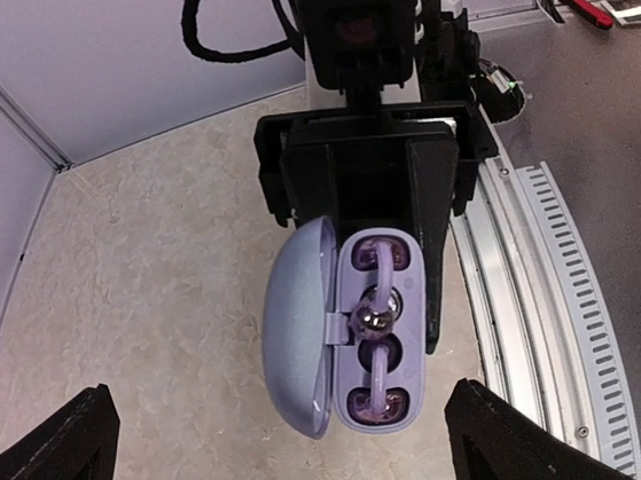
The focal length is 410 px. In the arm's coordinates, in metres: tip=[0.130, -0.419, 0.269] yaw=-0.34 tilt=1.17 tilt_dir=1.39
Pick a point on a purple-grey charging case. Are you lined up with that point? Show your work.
Purple-grey charging case: pixel (313, 366)
Going straight down, the gripper lands at: (284, 413)
Error right in the picture ~ 0.010 m
Error up in the picture ~ 0.011 m
Picture right, in the arm's axes = (cos(yaw), sin(yaw)) = (cos(-0.34), sin(-0.34)) = (0.943, -0.333)
Picture up, in the arm's axes = (-sin(yaw), cos(yaw)) = (0.333, 0.943)
Move = error right * picture right + error up * picture up = 0.010 * (0.943, -0.333) + 0.011 * (0.333, 0.943) = (0.013, 0.007) m
Goal = tip + move = (0.130, -0.419) + (0.013, 0.007) = (0.143, -0.412) m
Distance to move = sqrt(0.013**2 + 0.007**2) = 0.015 m
Lined up (within 0.02 m)? 0.015 < 0.02, so yes
